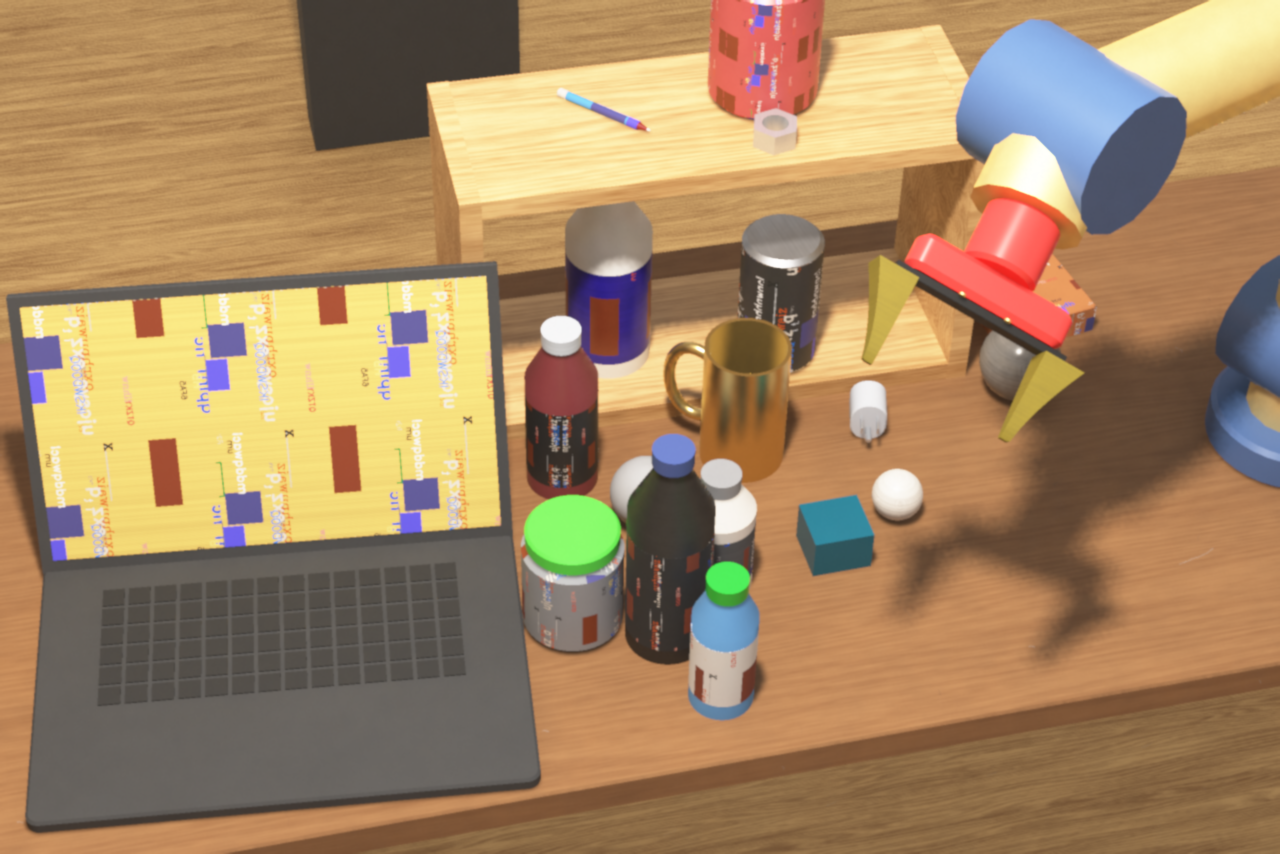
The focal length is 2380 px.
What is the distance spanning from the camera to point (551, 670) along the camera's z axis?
1741mm

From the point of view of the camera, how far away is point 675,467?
5.343 feet

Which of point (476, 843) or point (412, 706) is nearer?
point (412, 706)

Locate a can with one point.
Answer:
(783, 279)

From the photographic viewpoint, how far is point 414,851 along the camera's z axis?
265.9cm

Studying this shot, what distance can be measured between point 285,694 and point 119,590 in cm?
16.6

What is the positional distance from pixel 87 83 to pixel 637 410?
6.674 ft

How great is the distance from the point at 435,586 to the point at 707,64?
18.24 inches

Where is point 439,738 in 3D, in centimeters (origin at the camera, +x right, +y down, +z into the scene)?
(-14.2, 22.0, 167.9)

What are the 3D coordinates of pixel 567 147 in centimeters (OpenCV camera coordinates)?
(-5.5, -21.1, 179.1)

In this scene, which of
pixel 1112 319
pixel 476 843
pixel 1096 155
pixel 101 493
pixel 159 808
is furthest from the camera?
pixel 476 843

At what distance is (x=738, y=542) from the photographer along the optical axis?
174.7 cm

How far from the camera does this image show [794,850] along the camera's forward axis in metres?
2.668

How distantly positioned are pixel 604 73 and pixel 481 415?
0.962 feet

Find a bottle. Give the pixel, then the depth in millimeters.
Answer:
(610, 284), 1875 millimeters

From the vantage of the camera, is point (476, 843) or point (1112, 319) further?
point (476, 843)

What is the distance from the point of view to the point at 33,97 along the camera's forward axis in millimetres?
3665

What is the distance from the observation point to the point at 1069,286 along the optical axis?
2022 mm

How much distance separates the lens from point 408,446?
5.862ft
